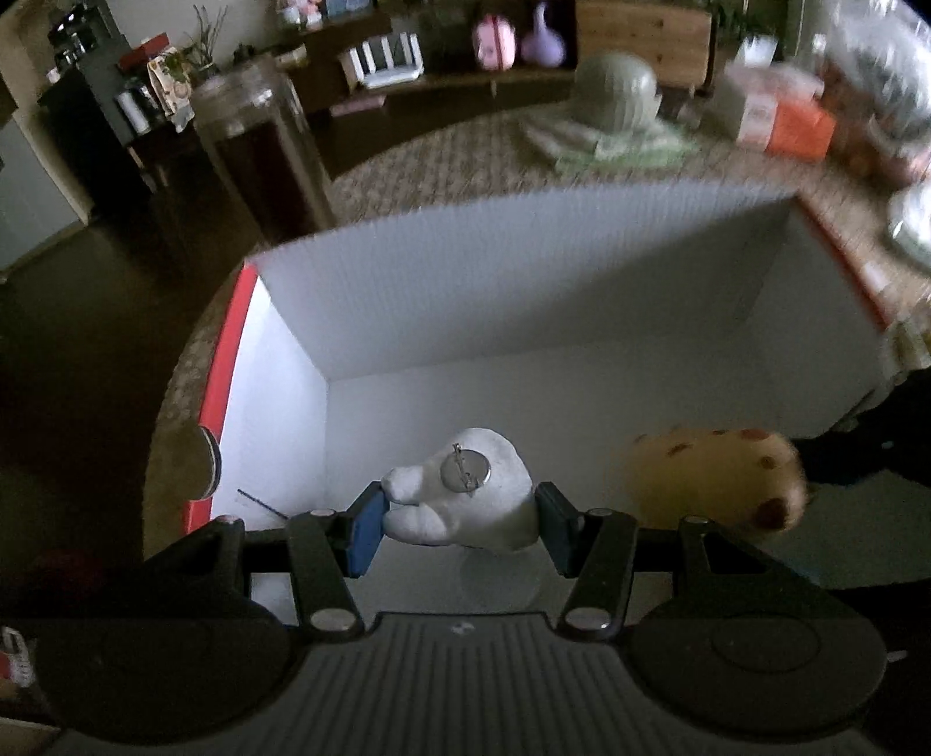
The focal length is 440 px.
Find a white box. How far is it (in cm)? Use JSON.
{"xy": [576, 321], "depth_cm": 23.2}
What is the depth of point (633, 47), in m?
1.057
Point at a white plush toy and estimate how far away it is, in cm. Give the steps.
Position in the image: (470, 494)
Endpoints: (387, 494), (532, 488)
Span in pixels = sqrt((532 - 387)^2 + (494 - 488)^2) = 145 px
Actual span: about 5.0 cm
Distance from the camera = focal length * actual span / span in pixels = 440 * 5.0 / 145 = 15.2 cm
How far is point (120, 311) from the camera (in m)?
1.251
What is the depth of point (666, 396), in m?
0.225
